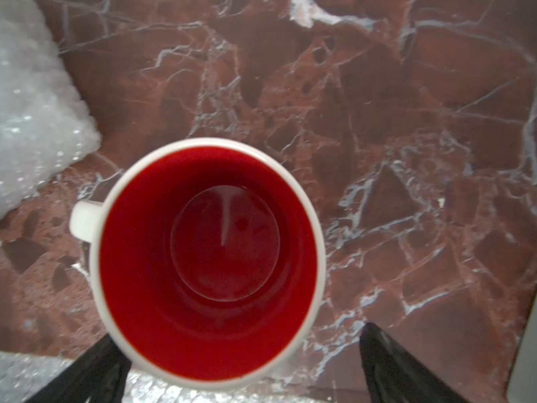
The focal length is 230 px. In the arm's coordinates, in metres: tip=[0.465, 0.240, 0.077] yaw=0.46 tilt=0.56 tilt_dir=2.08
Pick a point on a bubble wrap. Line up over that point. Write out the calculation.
Bubble wrap: at (11, 122)
Going straight down, the gripper lands at: (248, 290)
Error right in the image: about -0.105 m
Error up in the image: about 0.084 m
Image right, in the arm's axes = (cos(yaw), sin(yaw)) = (cos(0.46), sin(0.46)) = (0.896, 0.444)
Image up, in the arm's axes = (-sin(yaw), cos(yaw)) = (-0.444, 0.896)
Move = error right * image right + error up * image up = -0.105 * (0.896, 0.444) + 0.084 * (-0.444, 0.896) = (-0.131, 0.029) m
New position = tip + move = (0.465, 0.240) + (-0.131, 0.029) = (0.334, 0.269) m
Length of the move = sqrt((-0.131)^2 + 0.029^2) = 0.134 m
Lined up before the move (within 0.02 m)? 0.134 >= 0.02, so no
